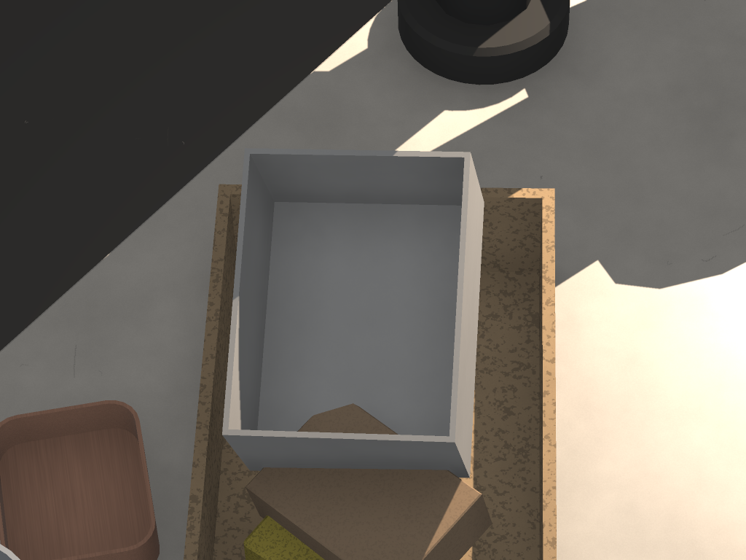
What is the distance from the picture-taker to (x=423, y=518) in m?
1.451

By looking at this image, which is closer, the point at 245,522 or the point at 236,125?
the point at 245,522

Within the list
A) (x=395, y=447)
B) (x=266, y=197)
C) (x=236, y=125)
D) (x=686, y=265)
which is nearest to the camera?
(x=395, y=447)

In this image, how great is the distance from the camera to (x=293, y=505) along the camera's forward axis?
147.0 cm

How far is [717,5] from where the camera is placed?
5.799 ft

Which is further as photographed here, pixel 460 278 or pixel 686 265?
pixel 686 265

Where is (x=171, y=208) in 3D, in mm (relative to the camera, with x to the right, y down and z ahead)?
(-127, -45, 1672)

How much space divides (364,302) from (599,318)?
173mm

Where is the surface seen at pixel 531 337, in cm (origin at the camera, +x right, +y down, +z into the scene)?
(9.5, 3.4, 160.1)

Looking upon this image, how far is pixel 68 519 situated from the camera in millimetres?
1530

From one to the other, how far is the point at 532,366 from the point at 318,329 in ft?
0.488

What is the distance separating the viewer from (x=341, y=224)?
152.9 centimetres

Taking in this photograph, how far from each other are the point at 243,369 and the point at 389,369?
0.093 meters

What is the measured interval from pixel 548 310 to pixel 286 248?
0.155 m

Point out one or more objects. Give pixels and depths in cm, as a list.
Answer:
- box [371, 504]: 146.1 cm

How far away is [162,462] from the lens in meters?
1.556

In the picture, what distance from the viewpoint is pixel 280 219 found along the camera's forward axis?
153.4 centimetres

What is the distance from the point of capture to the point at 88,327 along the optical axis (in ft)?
5.306
